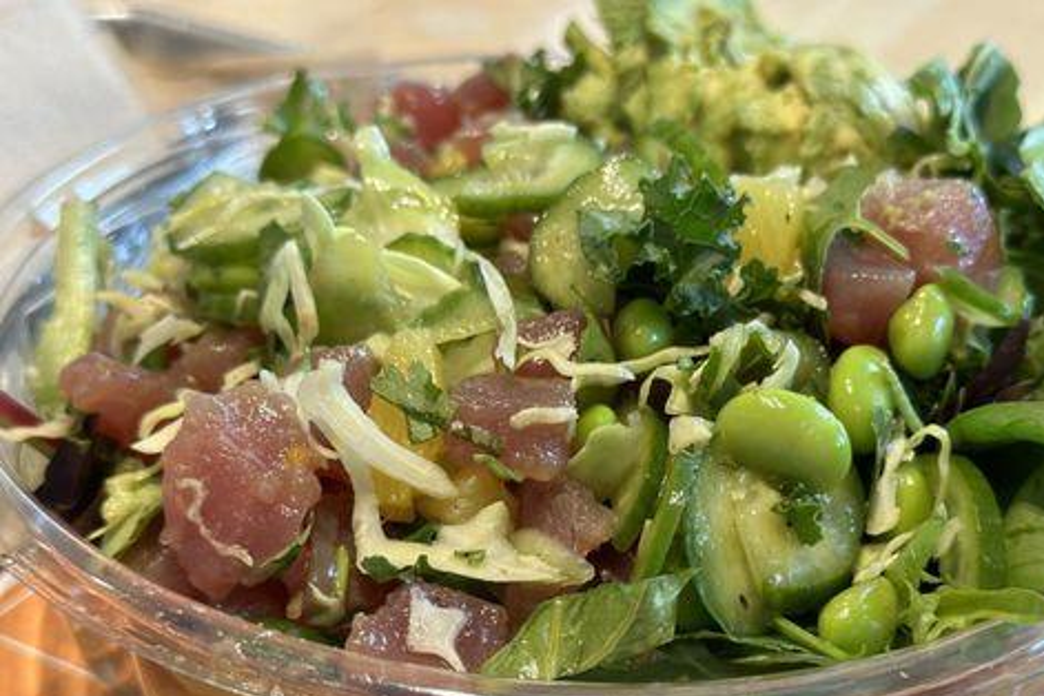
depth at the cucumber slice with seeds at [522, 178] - 0.31 metres
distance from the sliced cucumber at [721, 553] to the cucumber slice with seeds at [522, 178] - 0.08 metres
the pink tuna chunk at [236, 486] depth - 0.25 metres
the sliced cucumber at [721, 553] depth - 0.26 metres
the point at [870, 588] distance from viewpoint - 0.26 metres
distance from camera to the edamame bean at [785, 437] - 0.26 metres
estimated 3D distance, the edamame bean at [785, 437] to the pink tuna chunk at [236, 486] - 0.07 metres
